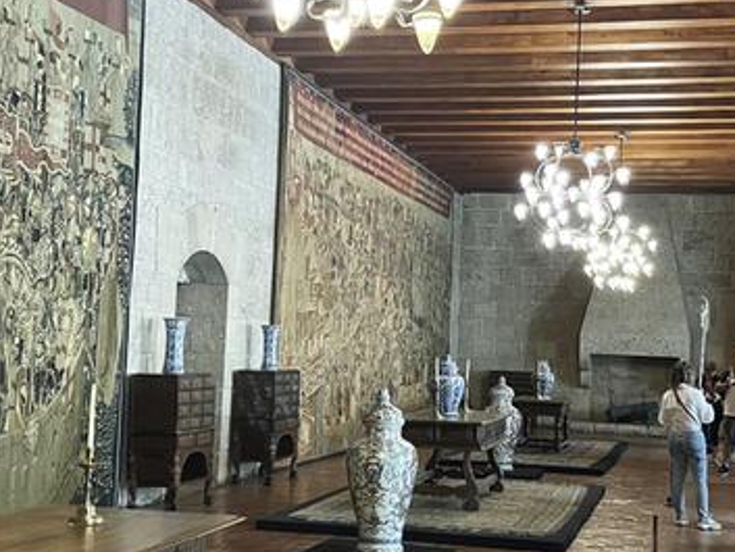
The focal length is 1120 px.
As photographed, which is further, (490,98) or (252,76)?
(490,98)

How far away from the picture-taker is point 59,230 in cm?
716

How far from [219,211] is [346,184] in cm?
391

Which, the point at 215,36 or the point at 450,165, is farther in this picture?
the point at 450,165

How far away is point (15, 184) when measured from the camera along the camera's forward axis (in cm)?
671

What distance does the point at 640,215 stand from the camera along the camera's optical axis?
742 inches

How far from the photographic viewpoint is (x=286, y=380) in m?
10.4

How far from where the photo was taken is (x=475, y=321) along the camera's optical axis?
1981cm

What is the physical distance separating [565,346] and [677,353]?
82.6 inches

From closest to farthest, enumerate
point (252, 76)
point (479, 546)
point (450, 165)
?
point (479, 546), point (252, 76), point (450, 165)

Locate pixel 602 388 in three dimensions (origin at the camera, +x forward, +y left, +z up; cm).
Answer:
(1929, -410, -196)

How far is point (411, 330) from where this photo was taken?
654 inches

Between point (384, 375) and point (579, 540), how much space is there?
25.1ft

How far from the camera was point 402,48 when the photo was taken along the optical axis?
415 inches

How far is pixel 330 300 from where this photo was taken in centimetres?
1289

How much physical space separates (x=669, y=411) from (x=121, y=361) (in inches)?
158

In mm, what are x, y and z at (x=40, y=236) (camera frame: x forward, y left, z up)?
(6955, 2006, 242)

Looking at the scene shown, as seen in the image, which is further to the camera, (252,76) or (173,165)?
(252,76)

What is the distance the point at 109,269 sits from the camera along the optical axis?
777 cm

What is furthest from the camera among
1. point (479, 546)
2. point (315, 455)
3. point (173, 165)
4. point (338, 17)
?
point (315, 455)

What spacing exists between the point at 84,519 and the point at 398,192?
12295 millimetres

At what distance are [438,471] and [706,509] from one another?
2509mm

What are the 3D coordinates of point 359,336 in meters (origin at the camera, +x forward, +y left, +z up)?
(14.01, 0.10, -0.76)
